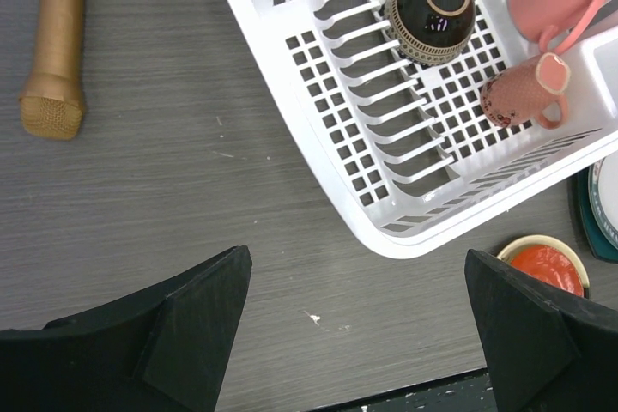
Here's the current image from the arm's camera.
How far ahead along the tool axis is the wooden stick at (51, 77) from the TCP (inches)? Still 9.1 inches.
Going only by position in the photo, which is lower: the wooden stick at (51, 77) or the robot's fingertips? The robot's fingertips are lower in the photo.
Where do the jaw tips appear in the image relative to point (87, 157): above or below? In the image, the jaw tips are below point (87, 157).
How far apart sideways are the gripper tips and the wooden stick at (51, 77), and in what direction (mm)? Maybe 286 millimetres to the left.
